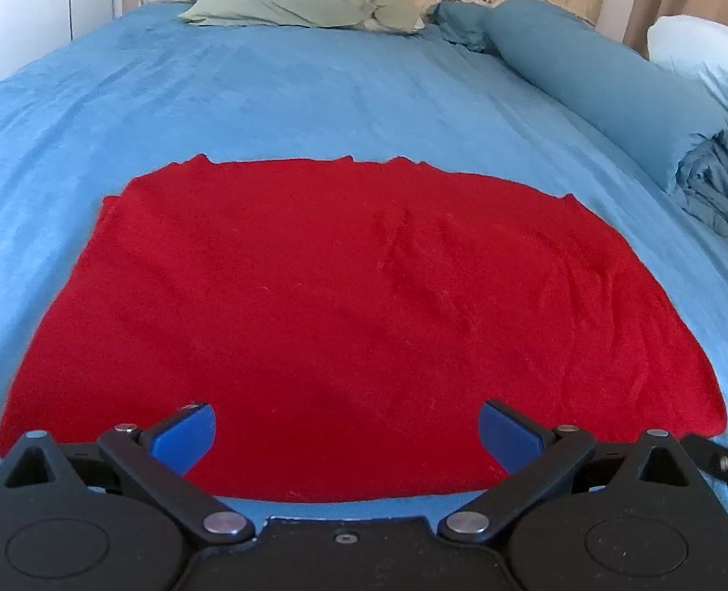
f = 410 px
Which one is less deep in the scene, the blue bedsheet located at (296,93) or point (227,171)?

point (227,171)

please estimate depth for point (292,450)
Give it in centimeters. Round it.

17

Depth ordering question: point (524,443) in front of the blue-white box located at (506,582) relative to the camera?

can't see any blue-white box

